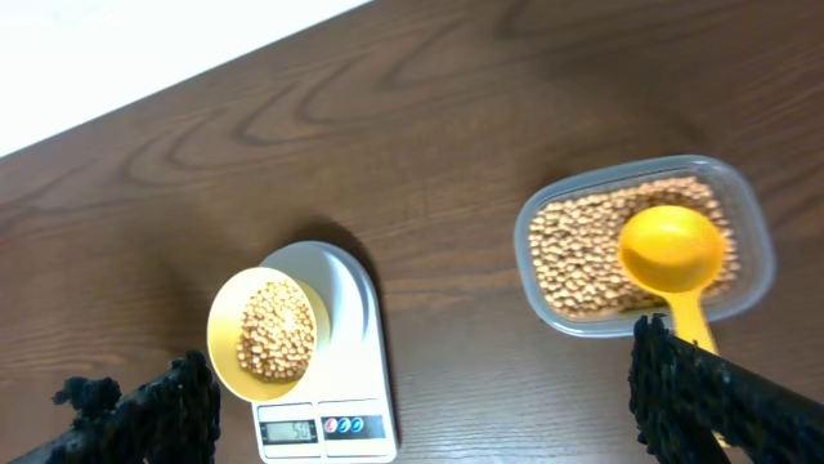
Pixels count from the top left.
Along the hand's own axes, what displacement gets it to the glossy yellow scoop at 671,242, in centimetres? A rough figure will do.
right: 19 centimeters, down: 6 centimeters and forward: 20 centimeters
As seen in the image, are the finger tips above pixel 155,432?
yes
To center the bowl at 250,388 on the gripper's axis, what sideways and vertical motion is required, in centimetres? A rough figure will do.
left: 15 centimeters and down: 22 centimeters
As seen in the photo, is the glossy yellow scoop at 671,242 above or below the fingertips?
above
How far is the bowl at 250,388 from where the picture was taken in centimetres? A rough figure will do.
38 centimeters
